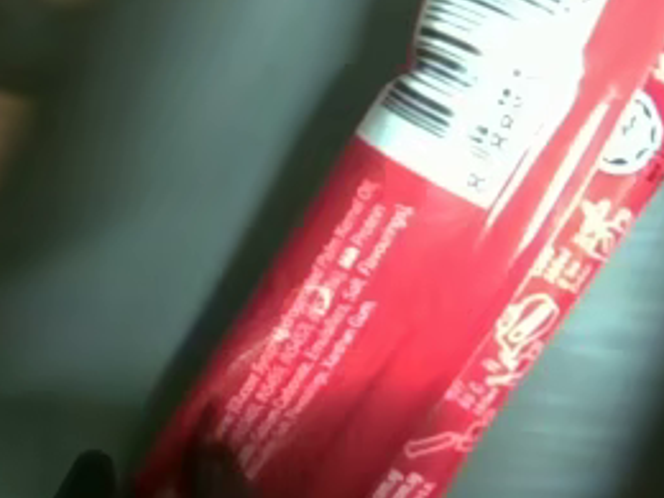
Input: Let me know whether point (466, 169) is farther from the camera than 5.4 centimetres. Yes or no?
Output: Yes.
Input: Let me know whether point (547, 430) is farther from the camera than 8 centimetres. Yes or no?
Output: Yes.
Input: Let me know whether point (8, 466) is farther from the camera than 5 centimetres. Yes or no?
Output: Yes.
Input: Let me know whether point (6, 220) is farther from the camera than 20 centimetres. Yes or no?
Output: No.
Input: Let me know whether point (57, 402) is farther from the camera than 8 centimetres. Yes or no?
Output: Yes.
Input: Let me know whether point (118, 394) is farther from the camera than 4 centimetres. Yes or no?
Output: Yes.
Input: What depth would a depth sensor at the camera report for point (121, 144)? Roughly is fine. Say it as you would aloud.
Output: Ten centimetres.
